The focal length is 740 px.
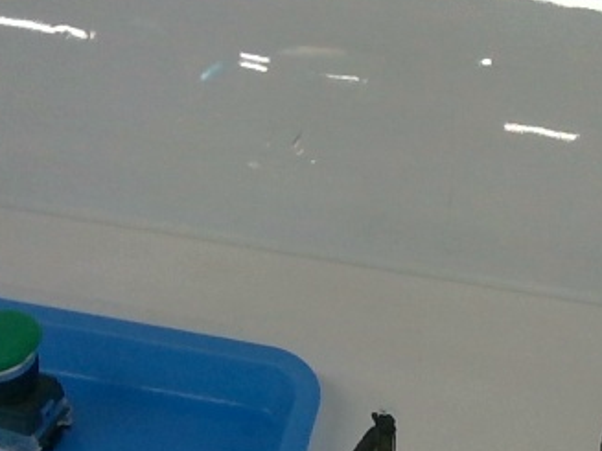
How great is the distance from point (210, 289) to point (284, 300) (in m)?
0.050

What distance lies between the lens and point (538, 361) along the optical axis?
1.538 ft

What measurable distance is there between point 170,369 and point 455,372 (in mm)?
173

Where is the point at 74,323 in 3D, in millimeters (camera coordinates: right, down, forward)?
(-126, 56, 443)

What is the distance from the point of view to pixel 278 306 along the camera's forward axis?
0.506 metres

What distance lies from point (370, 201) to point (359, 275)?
0.057 m

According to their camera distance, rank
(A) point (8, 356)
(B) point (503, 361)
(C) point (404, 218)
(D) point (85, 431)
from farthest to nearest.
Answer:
1. (C) point (404, 218)
2. (B) point (503, 361)
3. (D) point (85, 431)
4. (A) point (8, 356)

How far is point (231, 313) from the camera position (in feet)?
1.639

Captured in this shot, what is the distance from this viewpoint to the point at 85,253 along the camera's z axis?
550mm

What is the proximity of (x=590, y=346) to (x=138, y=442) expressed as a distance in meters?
0.294

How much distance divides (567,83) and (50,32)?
365mm

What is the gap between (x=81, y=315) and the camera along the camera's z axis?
448 millimetres

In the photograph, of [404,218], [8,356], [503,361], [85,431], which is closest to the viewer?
[8,356]

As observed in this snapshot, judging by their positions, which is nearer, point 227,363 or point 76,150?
point 227,363

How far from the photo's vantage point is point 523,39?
0.507 meters

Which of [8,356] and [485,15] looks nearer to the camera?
[8,356]

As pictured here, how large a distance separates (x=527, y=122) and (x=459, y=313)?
0.146m

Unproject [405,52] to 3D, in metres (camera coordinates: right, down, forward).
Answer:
(0.074, -0.120, 0.523)

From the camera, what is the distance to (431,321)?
19.64 inches

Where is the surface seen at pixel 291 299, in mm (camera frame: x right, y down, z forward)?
(-5, 51, 514)

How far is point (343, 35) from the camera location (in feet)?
1.732

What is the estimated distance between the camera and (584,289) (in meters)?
0.536
